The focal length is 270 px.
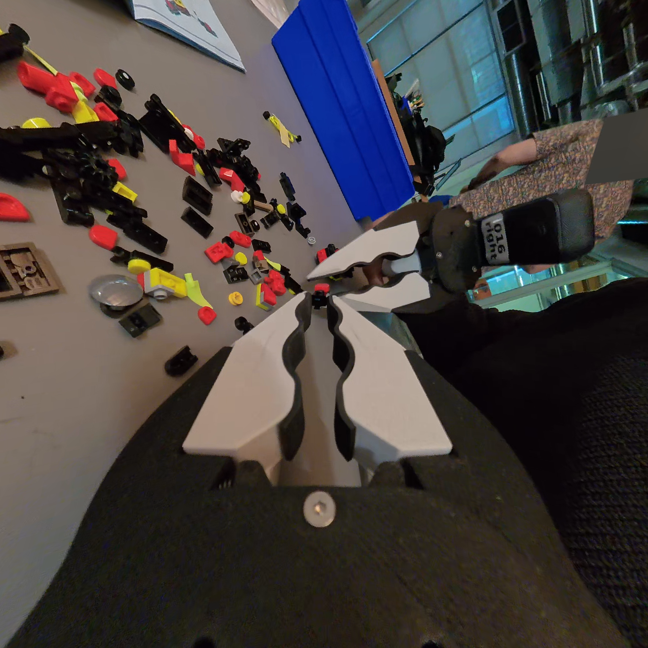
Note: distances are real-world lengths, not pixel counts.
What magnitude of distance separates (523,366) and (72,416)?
361mm

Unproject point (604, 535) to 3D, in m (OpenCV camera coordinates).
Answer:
(0.166, 0.125, 0.161)

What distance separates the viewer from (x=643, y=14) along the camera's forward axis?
8.691 feet

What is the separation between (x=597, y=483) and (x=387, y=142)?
1.401ft

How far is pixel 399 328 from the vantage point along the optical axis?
0.497 m

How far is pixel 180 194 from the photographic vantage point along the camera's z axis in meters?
0.149

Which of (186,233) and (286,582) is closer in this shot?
(286,582)

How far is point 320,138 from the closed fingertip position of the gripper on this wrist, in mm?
375

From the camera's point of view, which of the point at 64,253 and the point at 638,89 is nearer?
the point at 64,253

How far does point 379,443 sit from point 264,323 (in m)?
0.063

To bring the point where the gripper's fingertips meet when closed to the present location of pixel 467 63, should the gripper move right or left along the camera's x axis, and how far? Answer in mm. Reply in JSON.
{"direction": "right", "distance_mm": 2522}

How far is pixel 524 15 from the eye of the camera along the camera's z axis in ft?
12.810

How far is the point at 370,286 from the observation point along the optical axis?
0.714 ft

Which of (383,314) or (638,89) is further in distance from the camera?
(638,89)

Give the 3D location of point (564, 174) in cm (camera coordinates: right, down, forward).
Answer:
(106.8, -66.5, 120.7)

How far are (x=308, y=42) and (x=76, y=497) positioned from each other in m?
0.508

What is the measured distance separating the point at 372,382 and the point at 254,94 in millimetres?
323

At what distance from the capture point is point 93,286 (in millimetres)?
97

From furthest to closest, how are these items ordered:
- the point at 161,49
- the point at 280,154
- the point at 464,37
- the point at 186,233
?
the point at 464,37
the point at 280,154
the point at 161,49
the point at 186,233

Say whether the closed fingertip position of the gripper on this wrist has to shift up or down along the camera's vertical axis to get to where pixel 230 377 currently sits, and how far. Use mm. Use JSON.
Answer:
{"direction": "down", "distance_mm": 31}

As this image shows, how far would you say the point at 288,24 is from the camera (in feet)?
1.164

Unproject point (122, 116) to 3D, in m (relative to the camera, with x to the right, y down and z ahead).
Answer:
(-0.096, -0.098, 0.129)

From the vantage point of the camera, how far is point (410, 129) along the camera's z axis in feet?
4.823

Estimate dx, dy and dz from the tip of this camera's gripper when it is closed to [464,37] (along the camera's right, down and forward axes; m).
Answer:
(2.404, -4.876, 4.485)

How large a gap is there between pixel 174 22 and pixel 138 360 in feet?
0.780

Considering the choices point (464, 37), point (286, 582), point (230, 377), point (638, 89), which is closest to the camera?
point (286, 582)

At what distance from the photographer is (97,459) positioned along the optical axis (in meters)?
0.086
